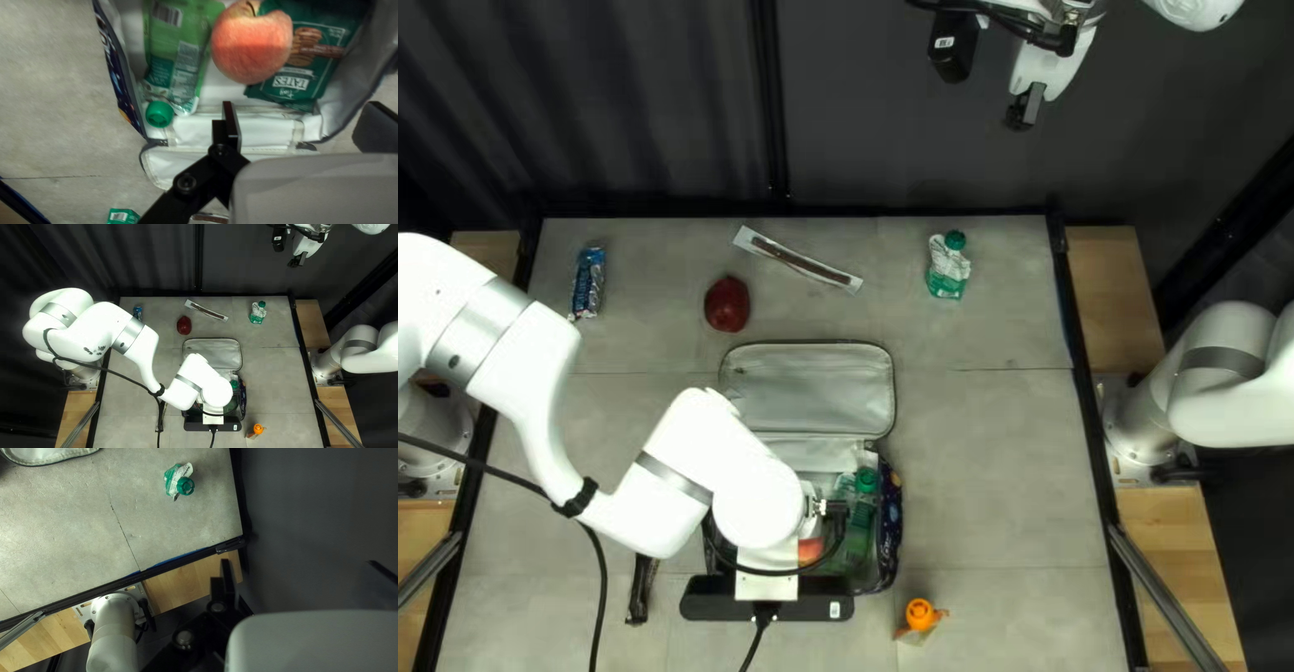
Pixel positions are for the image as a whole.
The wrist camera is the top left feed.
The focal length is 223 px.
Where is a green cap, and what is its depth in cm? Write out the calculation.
Position in the image: (160, 114)
Edge pixels: (146, 107), (171, 121)
Apparent span = sqrt((171 - 146)^2 + (121 - 107)^2) = 29 px
Actual span: about 3.2 cm
Depth = focal length * actual span / apparent span = 223 * 3.2 / 29 = 24.6 cm
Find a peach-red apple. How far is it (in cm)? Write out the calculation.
Position in the image: (251, 46)
Edge pixels: (214, 25), (287, 59)
Apparent span = sqrt((287 - 214)^2 + (59 - 25)^2) = 81 px
Actual span: about 6.7 cm
Depth = focal length * actual span / apparent span = 223 * 6.7 / 81 = 18.4 cm
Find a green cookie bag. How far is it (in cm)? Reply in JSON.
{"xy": [308, 71], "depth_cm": 23.7}
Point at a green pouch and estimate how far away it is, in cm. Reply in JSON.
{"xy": [174, 62], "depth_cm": 23.3}
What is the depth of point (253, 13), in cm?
17.9
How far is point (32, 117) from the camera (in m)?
0.340
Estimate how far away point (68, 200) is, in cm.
51.9
